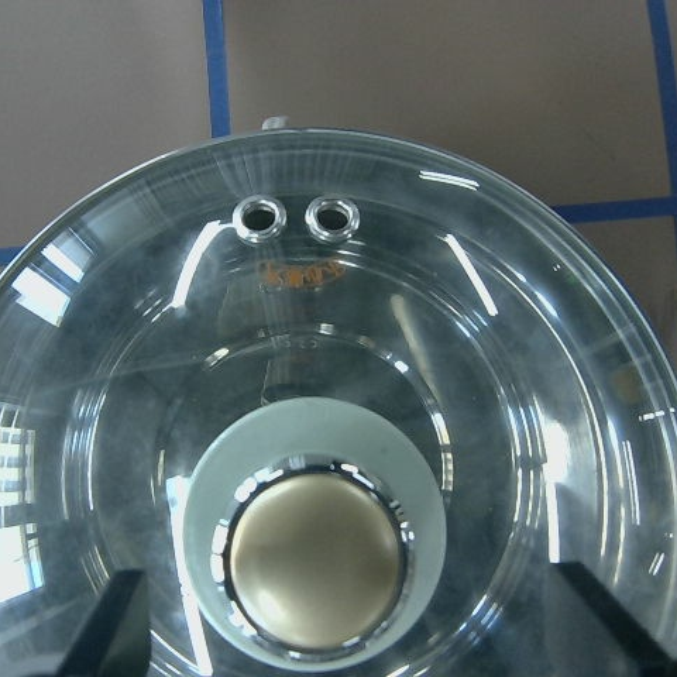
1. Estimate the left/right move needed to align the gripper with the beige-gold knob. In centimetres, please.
0.7 cm left
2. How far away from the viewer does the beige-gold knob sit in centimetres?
roughly 14.0 cm
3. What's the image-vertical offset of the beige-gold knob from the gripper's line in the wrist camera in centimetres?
1.4 cm up
